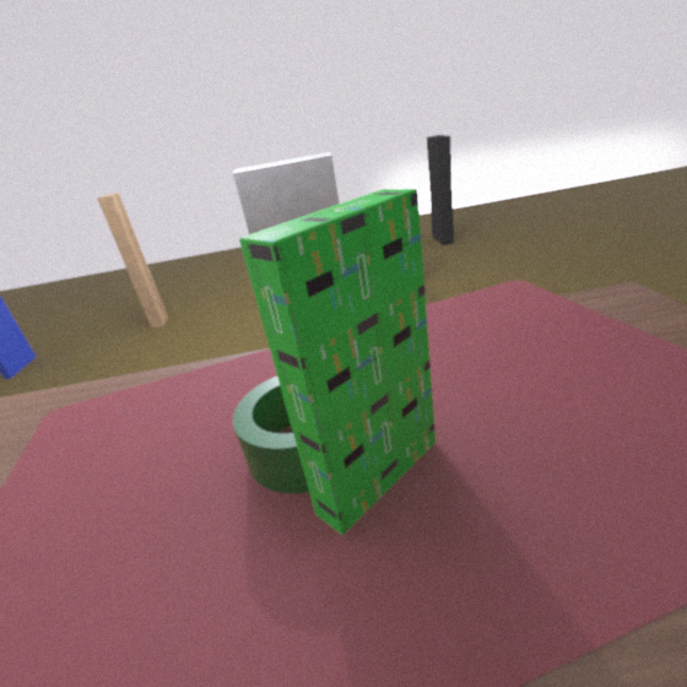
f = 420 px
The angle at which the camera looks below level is 28 deg.
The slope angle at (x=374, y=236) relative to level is 90 deg.
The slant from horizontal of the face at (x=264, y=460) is 90 deg.
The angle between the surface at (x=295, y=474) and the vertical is 0 deg.
